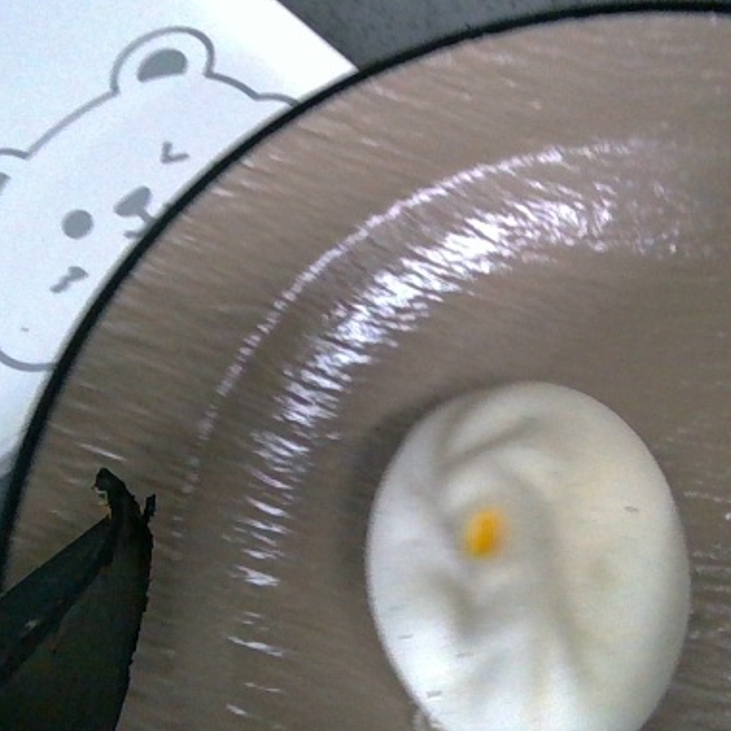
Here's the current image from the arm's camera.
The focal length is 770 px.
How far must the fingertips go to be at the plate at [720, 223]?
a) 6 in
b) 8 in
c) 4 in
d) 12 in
c

